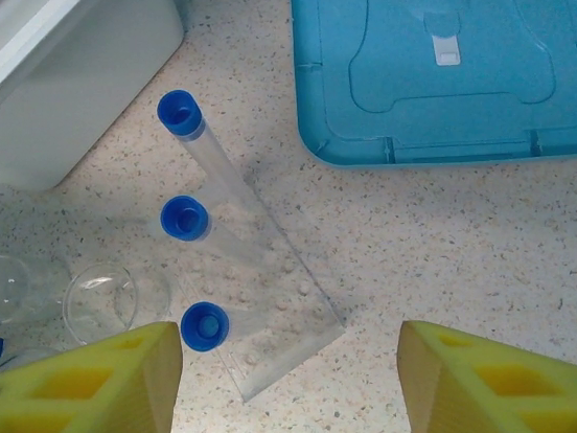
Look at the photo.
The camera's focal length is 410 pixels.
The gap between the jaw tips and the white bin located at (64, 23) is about 18.4 cm.
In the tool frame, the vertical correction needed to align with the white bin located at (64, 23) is 5.8 cm up.
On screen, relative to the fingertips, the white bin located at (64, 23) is higher.
